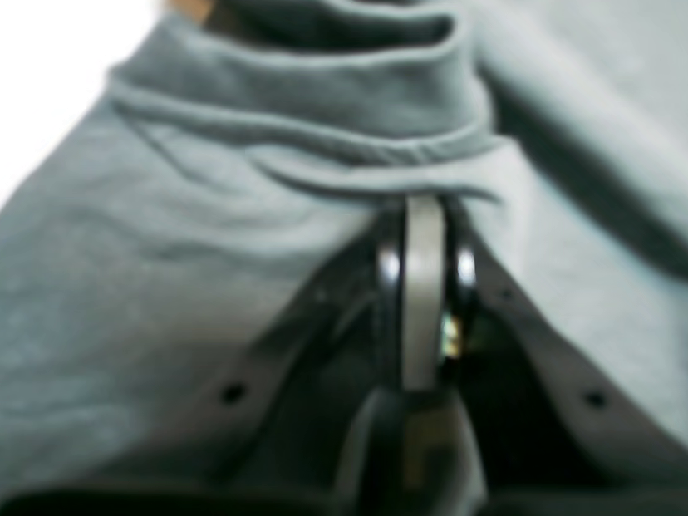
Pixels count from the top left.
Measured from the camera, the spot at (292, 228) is 0.129 metres away.
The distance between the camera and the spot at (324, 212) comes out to 0.128 metres.
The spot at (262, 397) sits 0.066 metres from the camera.
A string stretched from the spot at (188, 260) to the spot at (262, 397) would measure 0.076 metres.
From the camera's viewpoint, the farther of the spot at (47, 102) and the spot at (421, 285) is the spot at (47, 102).
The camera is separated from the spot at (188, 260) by 0.133 metres.
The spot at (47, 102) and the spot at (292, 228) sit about 0.075 metres from each other.
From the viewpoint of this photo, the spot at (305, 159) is 0.129 metres away.
